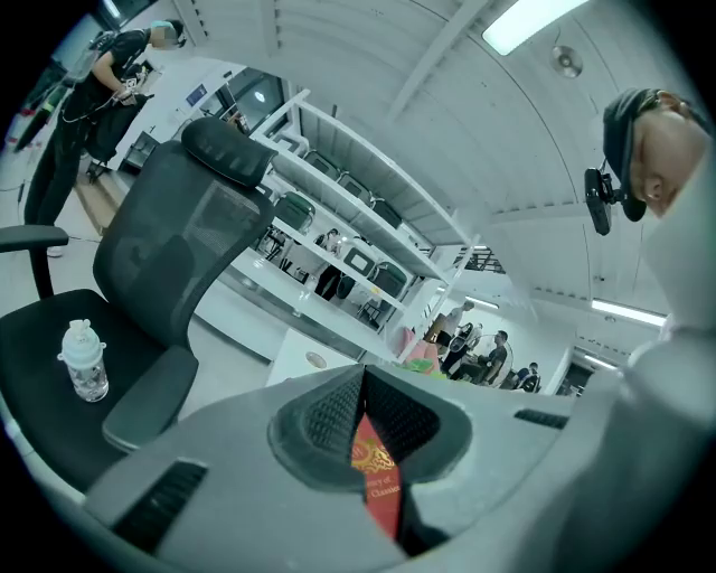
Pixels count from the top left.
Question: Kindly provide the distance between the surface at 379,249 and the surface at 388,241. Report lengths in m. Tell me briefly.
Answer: Around 0.37 metres.

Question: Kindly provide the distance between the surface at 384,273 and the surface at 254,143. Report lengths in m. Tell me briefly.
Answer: Around 1.14 metres.

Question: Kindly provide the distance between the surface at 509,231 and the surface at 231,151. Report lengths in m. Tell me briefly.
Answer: Around 3.07 metres.

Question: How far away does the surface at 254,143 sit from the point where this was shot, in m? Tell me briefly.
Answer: Estimated at 0.37 metres.

